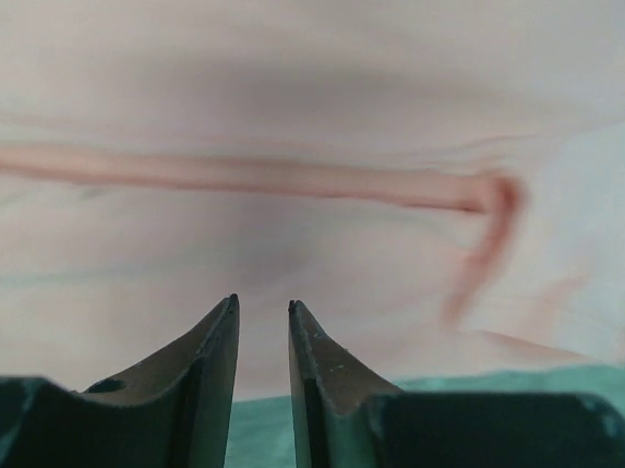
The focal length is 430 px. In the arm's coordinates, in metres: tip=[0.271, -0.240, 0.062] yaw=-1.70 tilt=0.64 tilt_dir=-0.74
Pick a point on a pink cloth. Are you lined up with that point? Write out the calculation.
Pink cloth: pixel (404, 163)
Going straight down, the gripper lands at: (225, 260)
Offset right in the image ≈ 0.088 m
Offset up in the image ≈ 0.040 m
Image right, in the arm's axes = (cos(yaw), sin(yaw)) = (cos(-1.70), sin(-1.70)) = (-0.129, -0.992)
Image up, in the arm's axes = (-sin(yaw), cos(yaw)) = (0.992, -0.129)
Move = offset right * image right + offset up * image up = 0.088 * (-0.129, -0.992) + 0.040 * (0.992, -0.129) = (0.028, -0.092) m
Goal = tip + move = (0.271, -0.240) + (0.028, -0.092) = (0.299, -0.332) m
Length of the move = sqrt(0.028^2 + (-0.092)^2) = 0.096 m
Lined up (within 0.02 m)? 0.096 >= 0.02, so no
